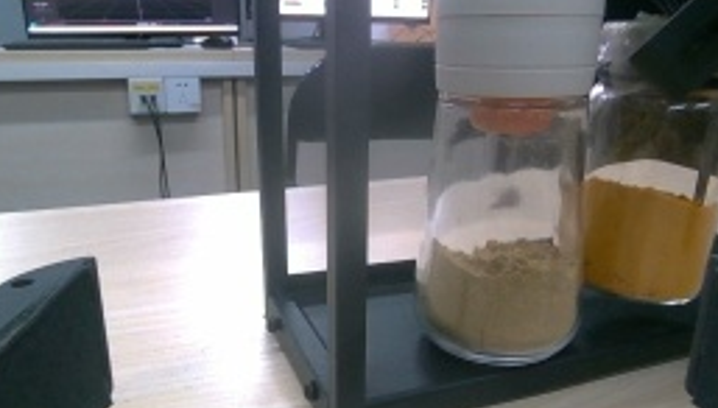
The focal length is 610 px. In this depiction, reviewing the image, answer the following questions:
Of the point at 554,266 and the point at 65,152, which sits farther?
the point at 65,152

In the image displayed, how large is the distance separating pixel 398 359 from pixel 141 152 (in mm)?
1476

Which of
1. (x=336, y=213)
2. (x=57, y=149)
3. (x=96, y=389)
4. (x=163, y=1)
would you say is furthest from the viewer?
(x=163, y=1)

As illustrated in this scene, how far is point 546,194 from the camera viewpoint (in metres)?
0.24

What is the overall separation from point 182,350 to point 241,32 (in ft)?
6.01

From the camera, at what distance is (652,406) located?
26.1cm

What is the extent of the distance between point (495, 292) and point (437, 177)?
0.05 meters

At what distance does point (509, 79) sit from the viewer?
0.22 meters

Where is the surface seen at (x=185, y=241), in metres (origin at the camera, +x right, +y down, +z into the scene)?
(-0.138, 0.030, 0.478)

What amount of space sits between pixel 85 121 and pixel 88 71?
0.421 ft

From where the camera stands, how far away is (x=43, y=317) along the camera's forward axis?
0.244 ft

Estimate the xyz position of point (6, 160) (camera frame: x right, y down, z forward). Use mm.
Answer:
(-870, -107, 1473)

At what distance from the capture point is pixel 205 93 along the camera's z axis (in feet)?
5.41

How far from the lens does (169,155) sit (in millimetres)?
1646

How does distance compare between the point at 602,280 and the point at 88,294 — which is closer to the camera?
the point at 88,294

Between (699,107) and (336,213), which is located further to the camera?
(699,107)

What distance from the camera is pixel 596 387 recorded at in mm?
275

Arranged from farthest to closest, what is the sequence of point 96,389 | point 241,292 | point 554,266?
point 241,292
point 554,266
point 96,389

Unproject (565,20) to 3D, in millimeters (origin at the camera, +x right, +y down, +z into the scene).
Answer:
(72, -64, 218)

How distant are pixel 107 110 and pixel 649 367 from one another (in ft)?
4.97

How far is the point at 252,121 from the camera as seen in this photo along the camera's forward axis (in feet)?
5.63

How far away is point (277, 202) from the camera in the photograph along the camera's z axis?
0.31m

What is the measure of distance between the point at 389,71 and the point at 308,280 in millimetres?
902
